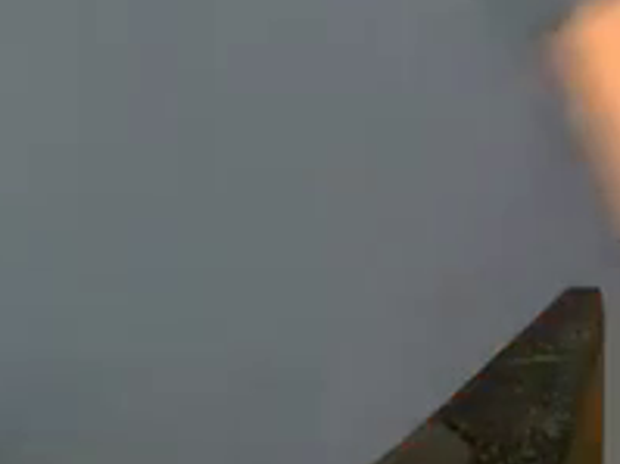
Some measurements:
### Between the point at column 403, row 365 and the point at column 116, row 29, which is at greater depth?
point at column 116, row 29

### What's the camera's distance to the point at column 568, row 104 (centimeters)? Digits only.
28.0

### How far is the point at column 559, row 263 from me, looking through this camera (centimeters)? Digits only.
27.7

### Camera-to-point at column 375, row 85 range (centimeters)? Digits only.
30.6

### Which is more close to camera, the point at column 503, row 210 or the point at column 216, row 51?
point at column 503, row 210

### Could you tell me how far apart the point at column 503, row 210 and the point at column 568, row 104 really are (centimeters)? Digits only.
3.6

